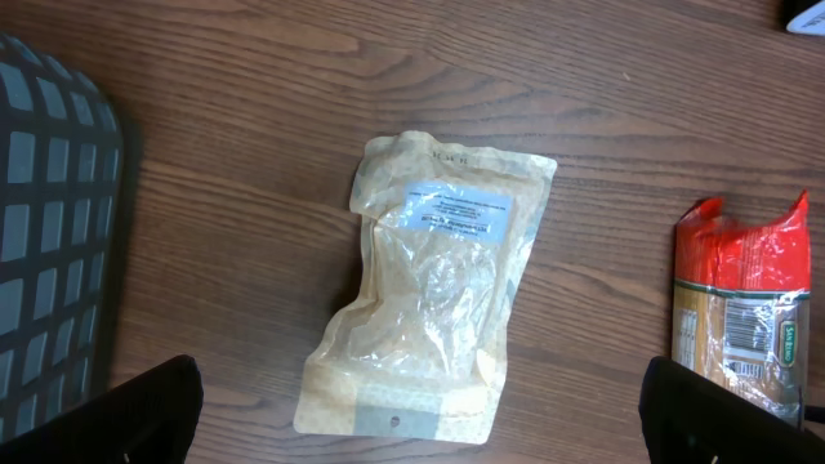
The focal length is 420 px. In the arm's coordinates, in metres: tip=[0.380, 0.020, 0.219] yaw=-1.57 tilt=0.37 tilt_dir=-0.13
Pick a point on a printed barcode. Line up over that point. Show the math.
Printed barcode: at (749, 313)
Going straight down, the gripper lands at: (399, 256)
Gap right in the image ≈ 0.247 m
Gap up in the image ≈ -0.039 m
Image right, in the arm's axes = (cos(yaw), sin(yaw)) = (cos(-1.57), sin(-1.57)) = (0.001, -1.000)
Image up, in the arm's axes = (-sin(yaw), cos(yaw)) = (1.000, 0.001)
Move = gap right × image right + gap up × image up = 0.247 × (0.001, -1.000) + (-0.039) × (1.000, 0.001) = (-0.039, -0.247) m
Target = tip + move = (0.380, 0.020) + (-0.039, -0.247) = (0.341, -0.227) m
Length of the move = √((-0.039)² + (-0.247)²) = 0.250 m
Lined up to begin with (within 0.02 m)? 0.250 ≥ 0.02, so no
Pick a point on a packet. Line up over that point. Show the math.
Packet: at (405, 369)
Going straight down, the gripper lands at: (399, 256)
Gap right in the image ≈ 0.005 m
Gap up in the image ≈ -0.080 m
Image right, in the arm's axes = (cos(yaw), sin(yaw)) = (cos(-1.57), sin(-1.57)) = (0.001, -1.000)
Image up, in the arm's axes = (-sin(yaw), cos(yaw)) = (1.000, 0.001)
Move = gap right × image right + gap up × image up = 0.005 × (0.001, -1.000) + (-0.080) × (1.000, 0.001) = (-0.080, -0.005) m
Target = tip + move = (0.380, 0.020) + (-0.080, -0.005) = (0.300, 0.015) m
Length of the move = √((-0.080)² + (-0.005)²) = 0.080 m
Lined up to begin with (within 0.02 m)? 0.080 ≥ 0.02, so no
